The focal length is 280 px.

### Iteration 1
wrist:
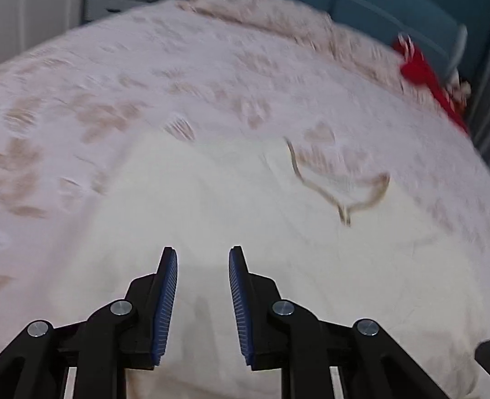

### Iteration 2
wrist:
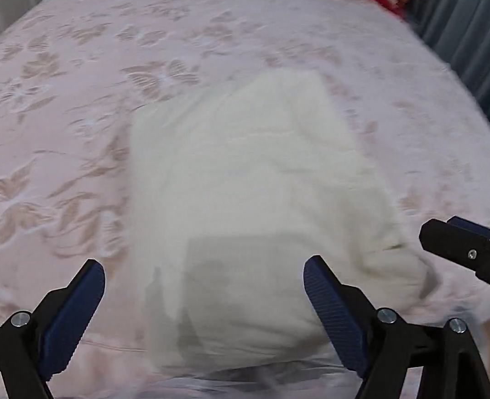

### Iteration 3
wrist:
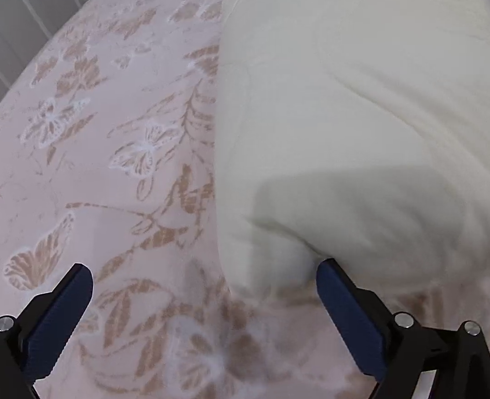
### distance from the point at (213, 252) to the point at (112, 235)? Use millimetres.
Straight line: 84 mm.

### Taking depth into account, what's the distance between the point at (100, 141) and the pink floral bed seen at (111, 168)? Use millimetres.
45 mm or so.

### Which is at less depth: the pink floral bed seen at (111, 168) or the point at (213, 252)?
Closer: the point at (213, 252)

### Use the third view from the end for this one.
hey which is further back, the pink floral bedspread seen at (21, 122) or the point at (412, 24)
That's the point at (412, 24).

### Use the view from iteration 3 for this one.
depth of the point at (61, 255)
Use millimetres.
199 mm from the camera.

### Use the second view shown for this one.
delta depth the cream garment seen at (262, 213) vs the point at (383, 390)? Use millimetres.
142 mm, approximately.

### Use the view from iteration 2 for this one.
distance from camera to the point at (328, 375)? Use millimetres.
Approximately 265 mm.

